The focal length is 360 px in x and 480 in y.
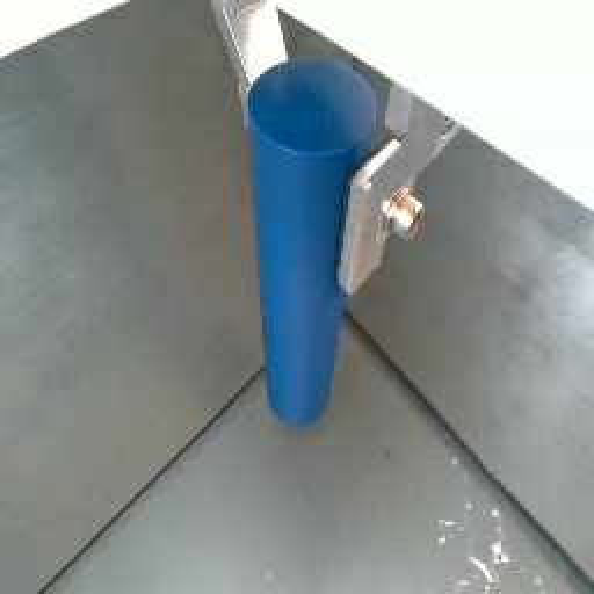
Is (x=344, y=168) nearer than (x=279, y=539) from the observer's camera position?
Yes

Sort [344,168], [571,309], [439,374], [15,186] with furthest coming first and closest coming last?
[439,374] > [571,309] > [15,186] > [344,168]

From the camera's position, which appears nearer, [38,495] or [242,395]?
[38,495]

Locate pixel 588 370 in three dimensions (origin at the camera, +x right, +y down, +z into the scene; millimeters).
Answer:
(181, 32, 219)

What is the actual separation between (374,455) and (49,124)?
263 millimetres

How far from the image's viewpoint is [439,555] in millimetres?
233

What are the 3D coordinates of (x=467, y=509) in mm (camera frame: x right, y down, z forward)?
(121, 107, 245)

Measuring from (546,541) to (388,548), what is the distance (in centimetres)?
10.4

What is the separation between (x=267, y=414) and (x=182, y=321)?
83mm

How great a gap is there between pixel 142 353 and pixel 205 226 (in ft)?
0.26

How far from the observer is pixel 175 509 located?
0.812 ft

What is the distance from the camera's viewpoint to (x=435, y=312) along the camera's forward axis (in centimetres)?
26.8

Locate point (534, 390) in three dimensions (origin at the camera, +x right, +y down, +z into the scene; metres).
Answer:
(0.158, 0.044, 0.233)

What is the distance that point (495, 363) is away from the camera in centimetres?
24.6

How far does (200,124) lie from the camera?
251mm

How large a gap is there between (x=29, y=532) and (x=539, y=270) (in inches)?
13.38

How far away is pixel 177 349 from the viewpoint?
0.25m

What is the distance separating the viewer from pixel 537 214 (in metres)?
0.23

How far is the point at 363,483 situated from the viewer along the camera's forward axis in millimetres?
254

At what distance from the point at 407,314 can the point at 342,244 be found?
16.4cm

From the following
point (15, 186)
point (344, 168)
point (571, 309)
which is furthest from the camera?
point (571, 309)

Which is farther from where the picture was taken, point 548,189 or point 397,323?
point 397,323

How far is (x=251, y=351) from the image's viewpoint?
280mm
